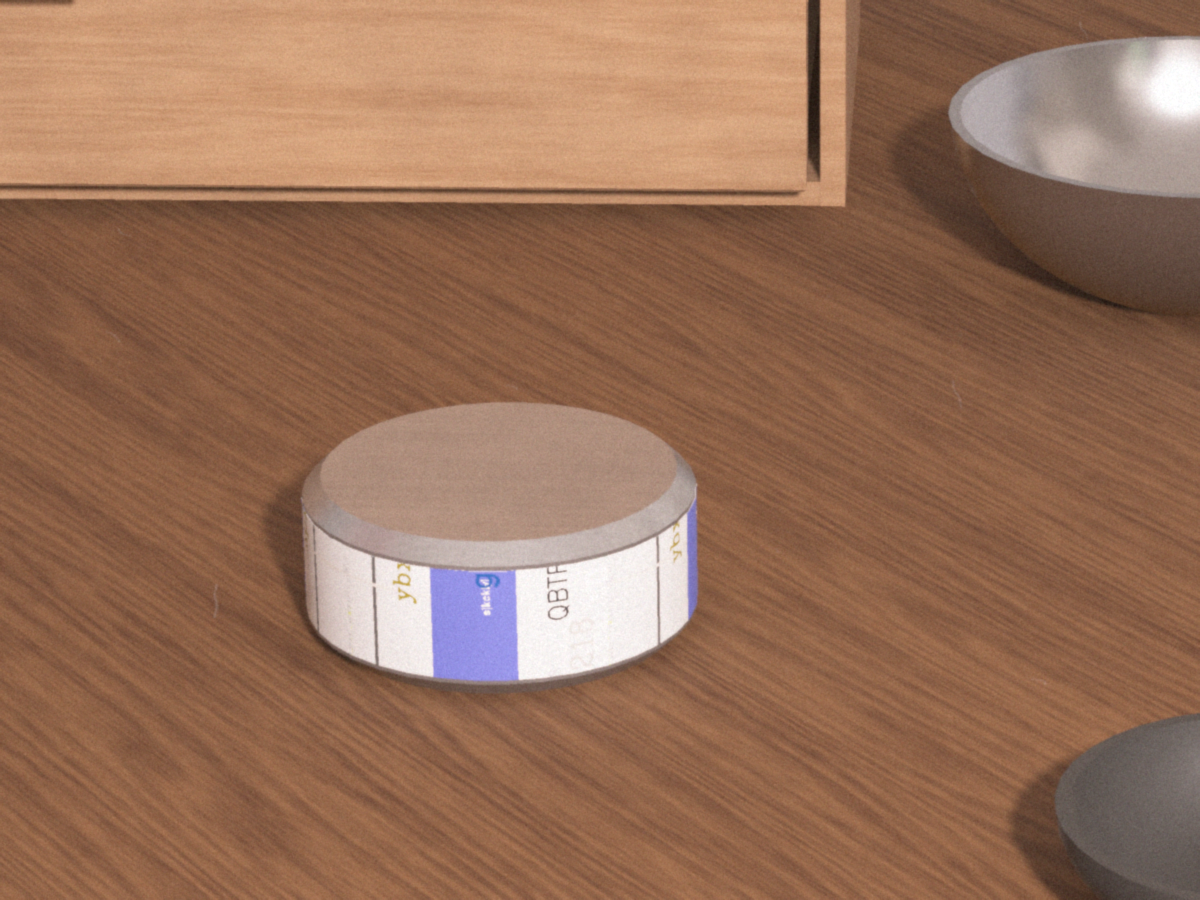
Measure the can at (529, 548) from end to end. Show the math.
Actual span ~ 8.4 cm
Edges: (304, 548), (696, 548)
Span in the image = 696 - 304 = 392 px
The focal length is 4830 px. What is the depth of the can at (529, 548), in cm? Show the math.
Depth = focal length * actual span / span in the image = 4830 * 8.4 / 392 = 103.5 cm
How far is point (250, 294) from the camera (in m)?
1.24
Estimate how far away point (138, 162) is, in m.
1.29
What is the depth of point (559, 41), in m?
1.27
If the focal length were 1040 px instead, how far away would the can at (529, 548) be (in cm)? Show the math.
Depth = focal length * actual span / span in the image = 1040 * 8.4 / 392 = 22.3 cm
